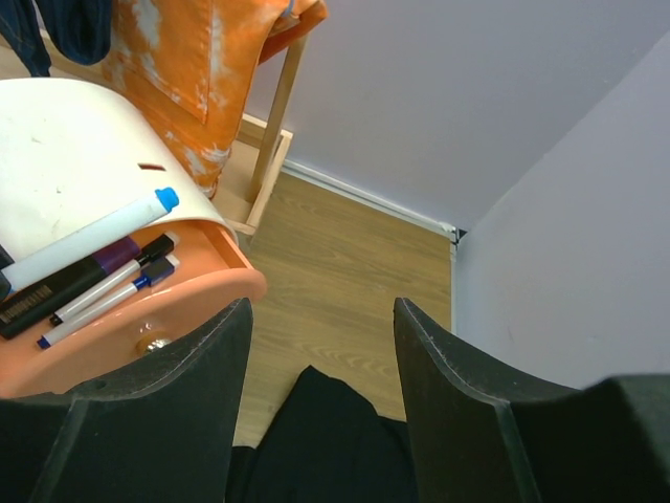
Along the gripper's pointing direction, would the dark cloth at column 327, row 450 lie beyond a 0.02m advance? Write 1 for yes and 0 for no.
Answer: 1
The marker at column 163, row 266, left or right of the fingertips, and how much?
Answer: left by 0.132m
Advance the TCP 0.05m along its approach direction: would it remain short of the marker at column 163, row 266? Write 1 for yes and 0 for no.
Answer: 1
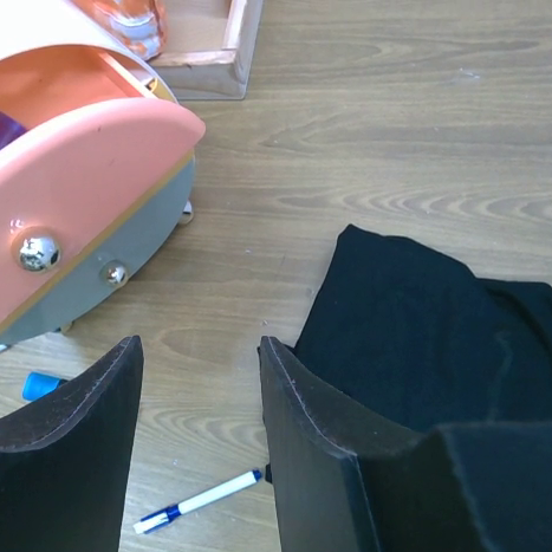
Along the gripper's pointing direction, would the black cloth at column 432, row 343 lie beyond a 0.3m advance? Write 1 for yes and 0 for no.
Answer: 0
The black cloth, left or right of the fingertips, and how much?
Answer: right by 0.168m
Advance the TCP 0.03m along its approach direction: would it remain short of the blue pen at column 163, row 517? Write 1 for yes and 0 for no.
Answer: 0
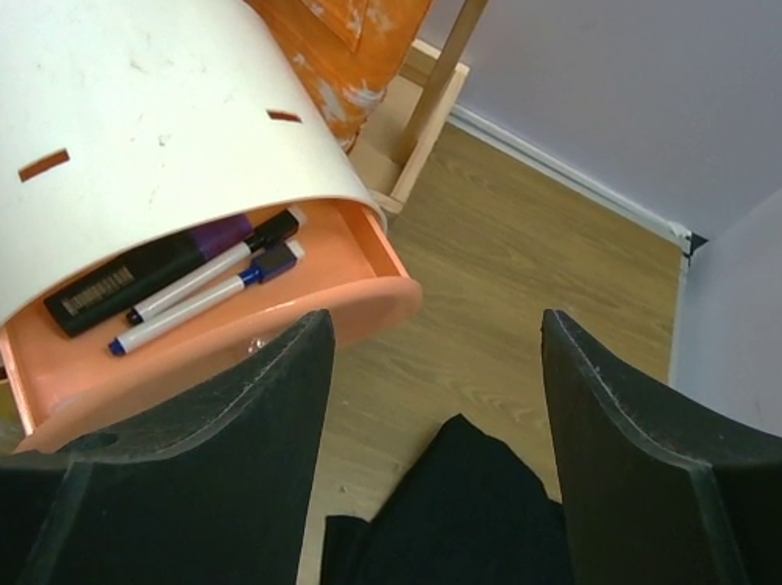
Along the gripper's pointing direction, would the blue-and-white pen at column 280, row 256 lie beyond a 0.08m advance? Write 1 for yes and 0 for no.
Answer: 1
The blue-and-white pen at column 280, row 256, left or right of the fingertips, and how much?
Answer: left by 0.094m
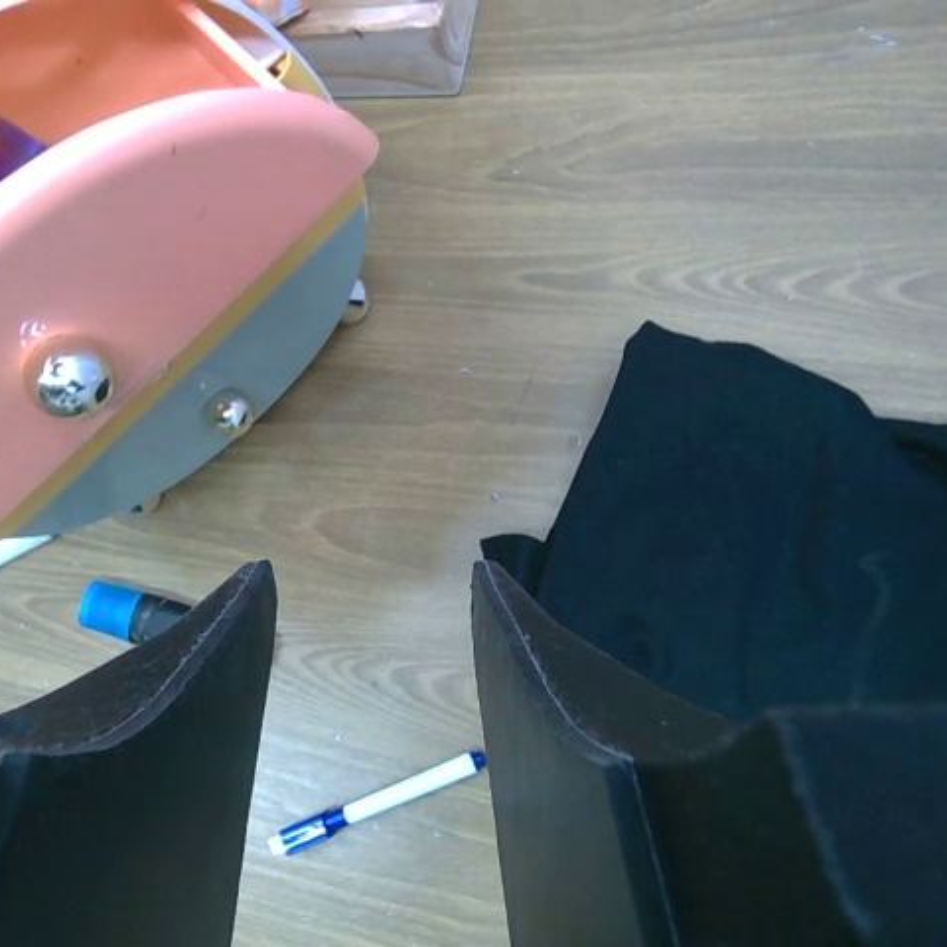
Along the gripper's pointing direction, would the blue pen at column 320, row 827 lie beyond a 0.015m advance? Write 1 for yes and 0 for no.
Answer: 1
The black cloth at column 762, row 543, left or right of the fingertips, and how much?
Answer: right by 0.160m
